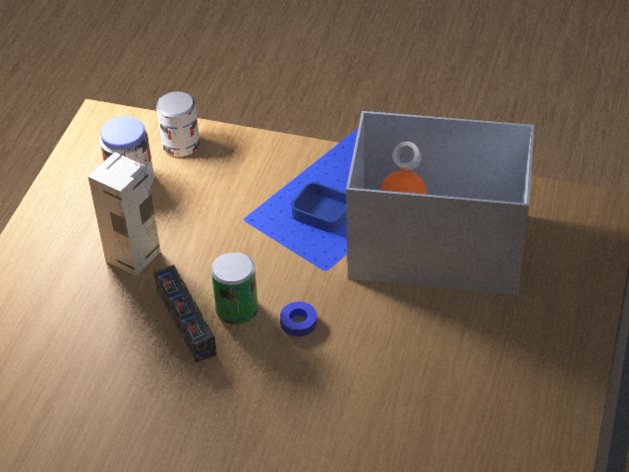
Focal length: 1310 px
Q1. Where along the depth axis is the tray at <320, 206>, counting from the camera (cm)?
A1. About 245cm.

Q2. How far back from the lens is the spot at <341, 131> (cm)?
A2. About 364cm.

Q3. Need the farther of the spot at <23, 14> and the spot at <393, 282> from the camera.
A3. The spot at <23, 14>.

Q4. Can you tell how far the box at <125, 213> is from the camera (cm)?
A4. About 223cm.

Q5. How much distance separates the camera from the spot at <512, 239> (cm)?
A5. About 219cm.

